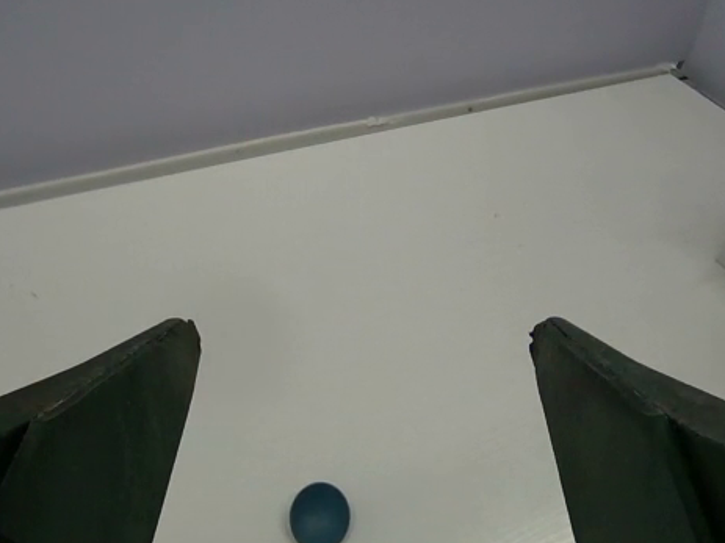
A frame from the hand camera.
camera distance: the surface at (371,133) less than the surface at (85,482)? (Y/N)
N

between the surface at (558,409) and the surface at (393,66) which is further from camera
Tell me briefly.
Probably the surface at (393,66).

which is deeper the surface at (328,478) or the surface at (509,343)
Answer in a sentence.
The surface at (509,343), it's more distant.

Let me check the distance from the surface at (509,343) to the surface at (328,478). Use cm. Tell me briefly.
Around 20 centimeters.

How far away from the viewer does the surface at (354,468) sit, in cm? Tell me briefly.
Close to 46 centimeters.

